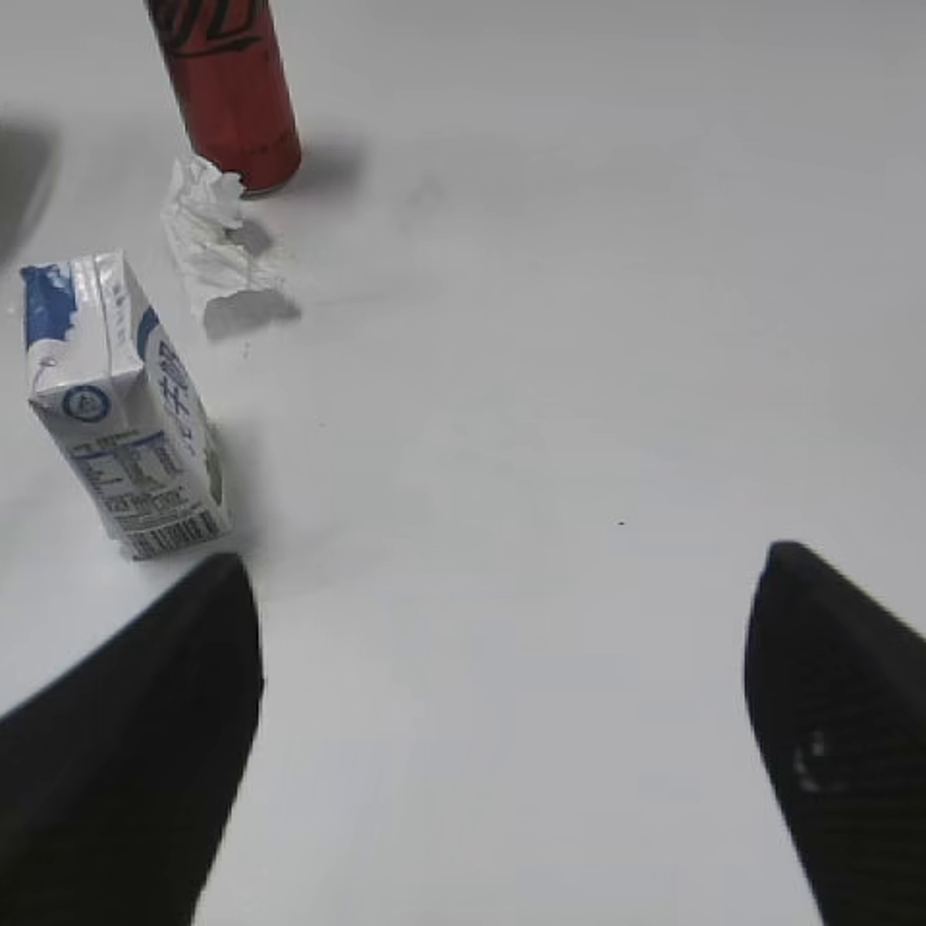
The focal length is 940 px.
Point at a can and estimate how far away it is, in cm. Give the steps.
Location: (228, 87)
Edges: (177, 103), (285, 79)
Size in the image = √((285 − 177)² + (103 − 79)²) = 111 px
Actual size ≈ 5.3 cm
Distance from the camera = focal length × actual size ÷ size in the image = 940 × 5.3 ÷ 111 = 44.9 cm
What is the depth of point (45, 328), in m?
0.31
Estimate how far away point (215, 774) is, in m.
0.10
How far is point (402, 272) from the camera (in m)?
0.47
